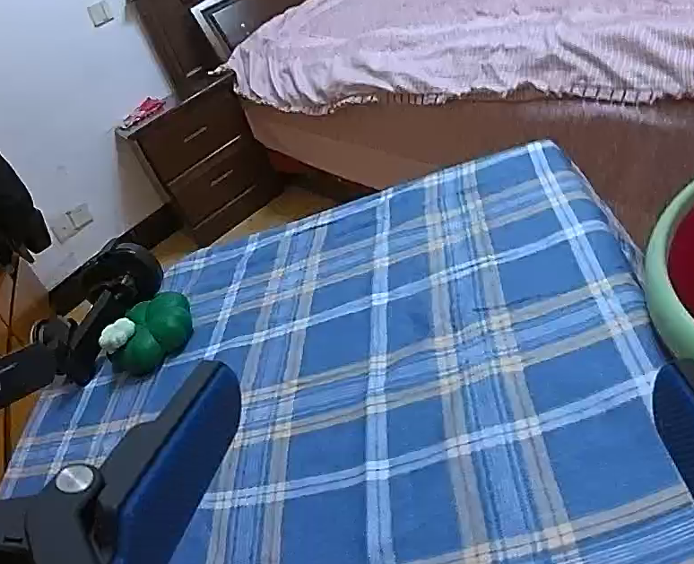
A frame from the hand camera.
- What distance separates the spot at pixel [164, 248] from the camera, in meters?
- 2.179m
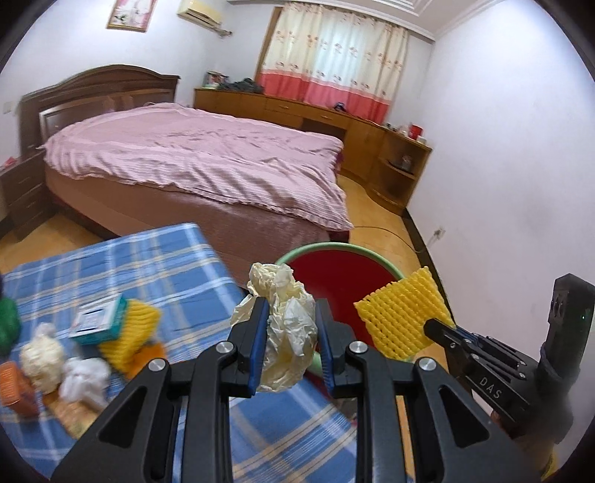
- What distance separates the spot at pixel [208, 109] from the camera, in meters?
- 2.673m
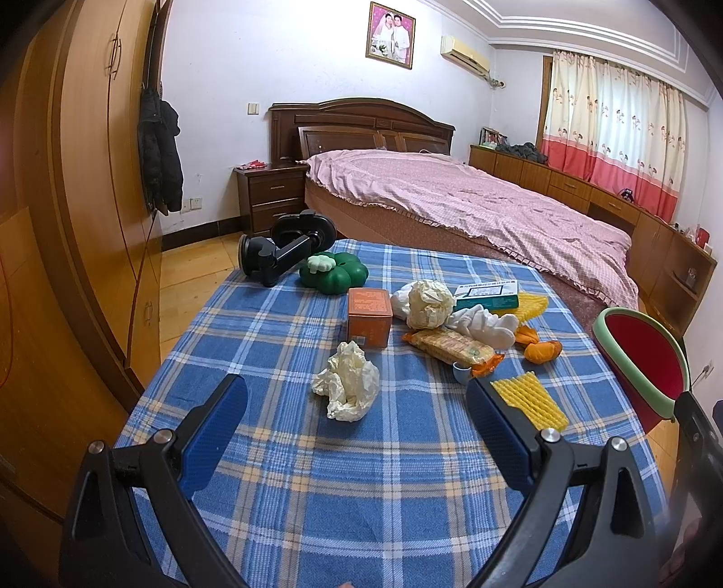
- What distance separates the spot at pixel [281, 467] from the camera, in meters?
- 0.175m
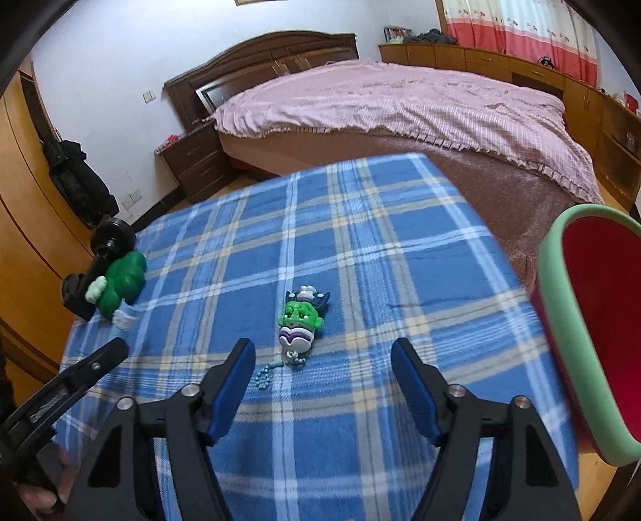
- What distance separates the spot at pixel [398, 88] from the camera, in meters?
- 0.830m
